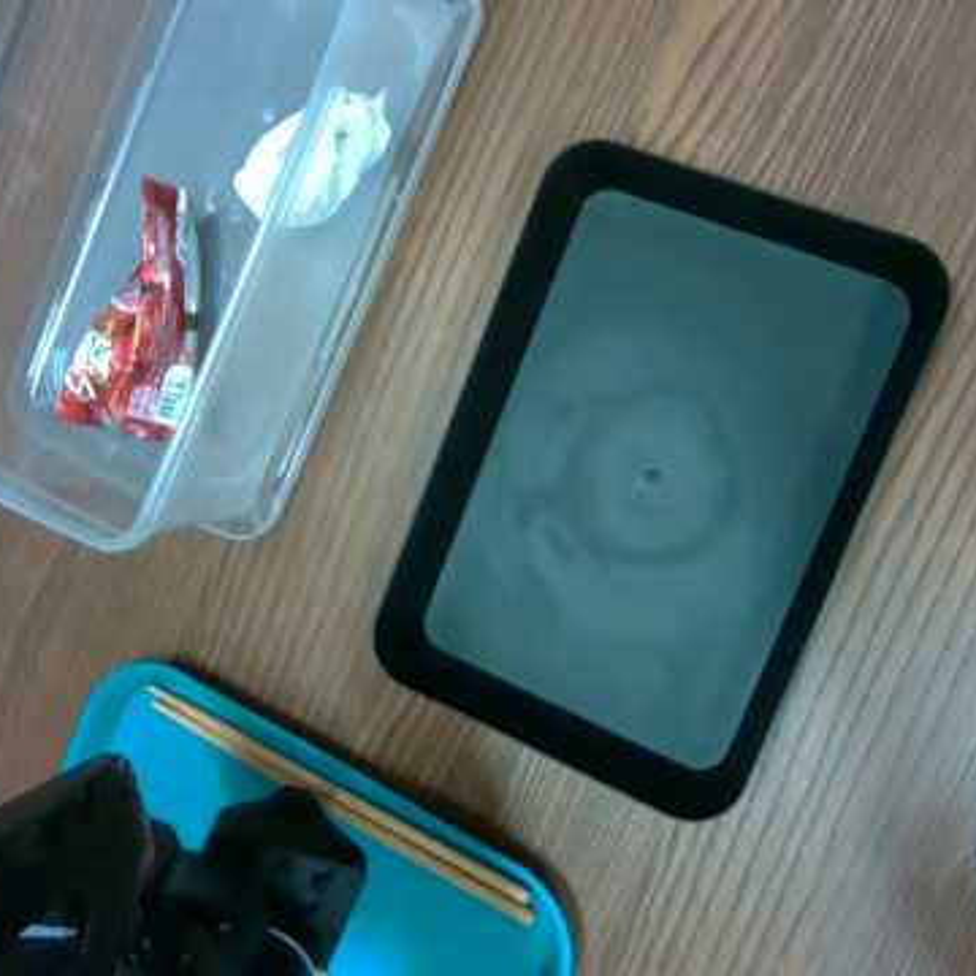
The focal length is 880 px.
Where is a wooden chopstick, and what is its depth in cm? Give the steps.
Location: (473, 877)
Endpoints: (152, 698), (533, 910)
Span in the image = √((533 - 152)² + (910 - 698)²) = 436 px
Physical span ≈ 24.1 cm
Distance from the camera = focal length × physical span / span in the image = 880 × 24.1 / 436 = 48.6 cm
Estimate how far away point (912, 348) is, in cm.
39.8
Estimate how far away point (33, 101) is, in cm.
47.3
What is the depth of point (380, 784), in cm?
45.9
